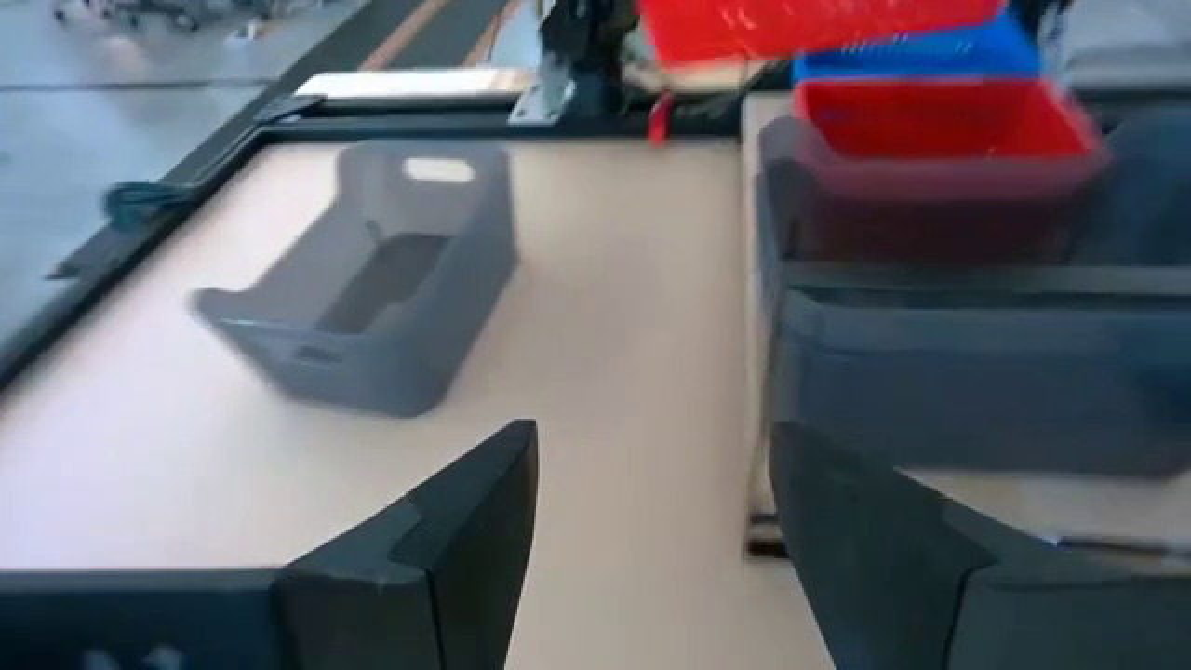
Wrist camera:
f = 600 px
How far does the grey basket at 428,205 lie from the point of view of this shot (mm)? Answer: 474 millimeters
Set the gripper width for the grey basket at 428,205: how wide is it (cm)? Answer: 20.7 centimeters
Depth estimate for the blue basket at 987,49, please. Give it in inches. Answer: 18.2 inches
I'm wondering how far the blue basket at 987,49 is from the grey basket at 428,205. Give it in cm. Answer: 45.2 centimeters
